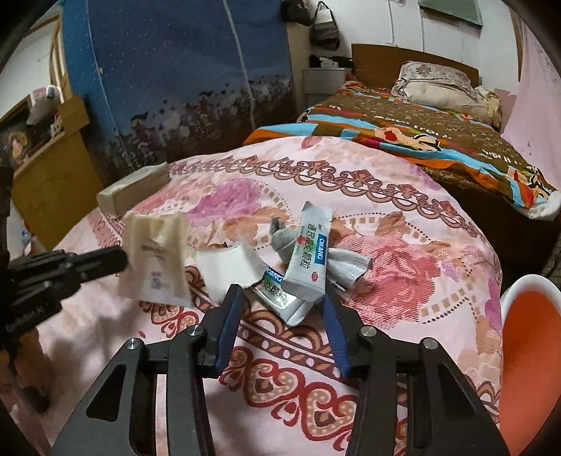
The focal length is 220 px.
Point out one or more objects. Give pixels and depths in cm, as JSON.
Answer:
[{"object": "white paper scrap", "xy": [228, 269], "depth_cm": 13.7}, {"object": "blanket", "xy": [402, 280], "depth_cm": 11.9}, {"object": "crumpled grey wrapper", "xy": [284, 237], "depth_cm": 13.6}]

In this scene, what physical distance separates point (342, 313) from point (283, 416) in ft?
0.18

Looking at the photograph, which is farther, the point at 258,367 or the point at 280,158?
the point at 280,158

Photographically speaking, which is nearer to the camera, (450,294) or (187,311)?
(450,294)

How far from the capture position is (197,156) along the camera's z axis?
39.2cm

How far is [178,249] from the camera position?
0.443 ft

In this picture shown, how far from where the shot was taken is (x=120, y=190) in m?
0.25

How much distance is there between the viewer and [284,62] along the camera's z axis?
129.3 centimetres

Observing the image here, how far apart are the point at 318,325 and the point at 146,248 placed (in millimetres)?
124

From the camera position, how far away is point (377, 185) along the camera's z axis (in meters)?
0.19

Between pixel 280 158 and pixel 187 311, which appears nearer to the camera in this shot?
pixel 187 311

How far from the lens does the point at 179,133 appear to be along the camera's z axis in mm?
781

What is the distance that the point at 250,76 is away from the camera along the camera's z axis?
100.7cm

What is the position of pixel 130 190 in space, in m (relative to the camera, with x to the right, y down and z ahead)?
(-0.225, -0.067, 0.269)

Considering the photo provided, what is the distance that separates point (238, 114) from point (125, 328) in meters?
1.18

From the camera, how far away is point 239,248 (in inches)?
5.68

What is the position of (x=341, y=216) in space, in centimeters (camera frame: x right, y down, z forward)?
(5.3, -1.5, 17.5)
